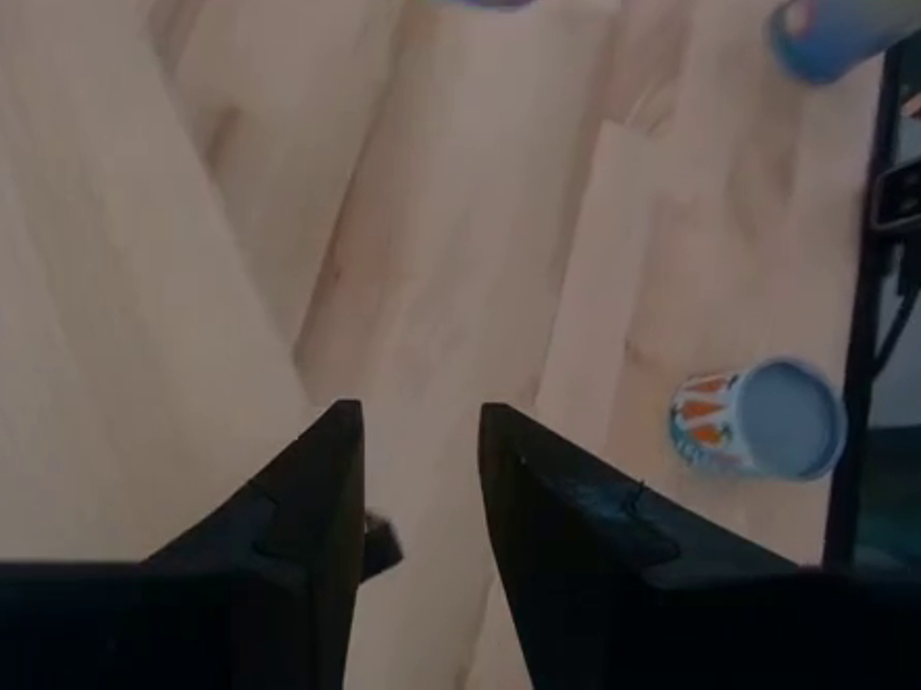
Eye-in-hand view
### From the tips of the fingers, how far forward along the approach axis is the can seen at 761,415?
223 millimetres

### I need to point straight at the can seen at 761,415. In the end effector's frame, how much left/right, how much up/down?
198 millimetres to the right; 114 millimetres down

